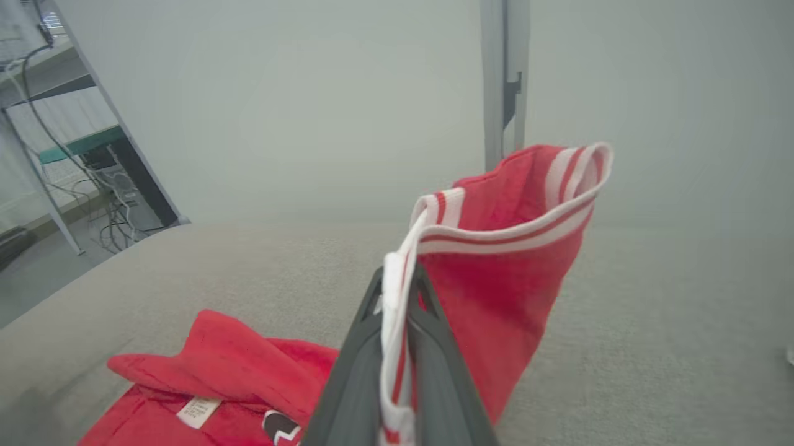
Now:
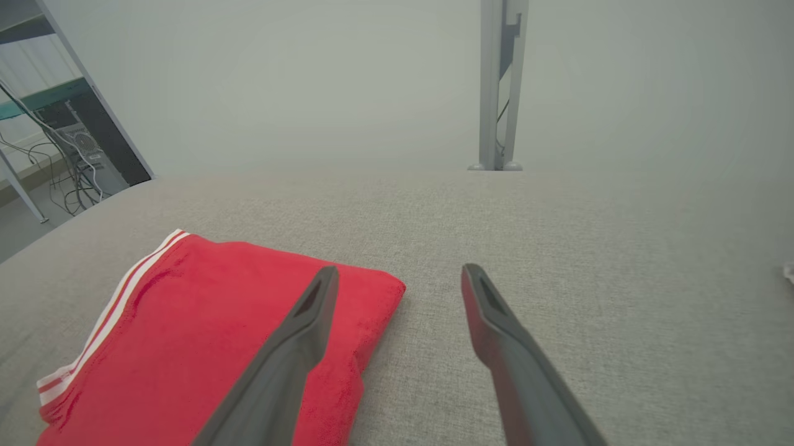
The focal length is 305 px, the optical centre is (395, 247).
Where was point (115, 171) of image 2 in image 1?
[148, 208]
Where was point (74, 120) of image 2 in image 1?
[114, 162]
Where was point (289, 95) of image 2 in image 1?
[304, 146]
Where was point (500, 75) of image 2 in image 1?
[503, 126]
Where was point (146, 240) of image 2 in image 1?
[161, 294]
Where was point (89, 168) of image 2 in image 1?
[124, 206]
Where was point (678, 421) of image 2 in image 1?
out of view
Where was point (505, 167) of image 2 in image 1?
hidden
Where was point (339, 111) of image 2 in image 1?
[350, 160]
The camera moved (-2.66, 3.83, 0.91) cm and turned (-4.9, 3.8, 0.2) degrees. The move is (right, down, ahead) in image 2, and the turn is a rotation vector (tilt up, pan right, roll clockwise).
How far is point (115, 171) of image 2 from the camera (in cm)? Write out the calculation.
In image 1: (148, 208)
Lens distortion: too large to triangulate
Depth ≈ 128.2 cm
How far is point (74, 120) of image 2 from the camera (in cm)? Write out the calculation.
In image 1: (114, 162)
Lens distortion: too large to triangulate
Depth ≈ 109.8 cm
